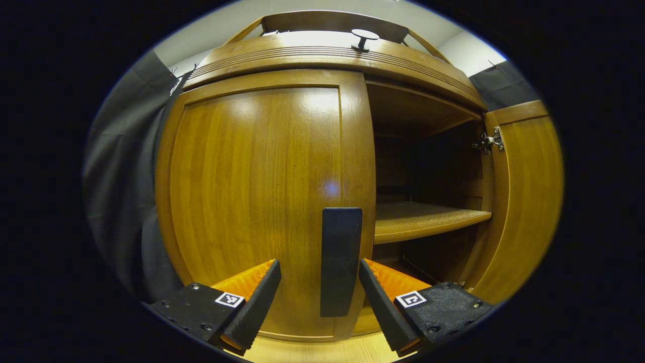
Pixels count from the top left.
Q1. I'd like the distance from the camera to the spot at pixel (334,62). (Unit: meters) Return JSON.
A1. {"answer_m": 0.143}

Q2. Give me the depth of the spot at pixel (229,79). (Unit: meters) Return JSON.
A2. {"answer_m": 0.138}

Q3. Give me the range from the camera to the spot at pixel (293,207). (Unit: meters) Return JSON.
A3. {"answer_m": 0.148}

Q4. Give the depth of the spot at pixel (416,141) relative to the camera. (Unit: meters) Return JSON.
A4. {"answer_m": 0.444}

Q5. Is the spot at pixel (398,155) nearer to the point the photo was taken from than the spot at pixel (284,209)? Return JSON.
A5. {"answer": false}

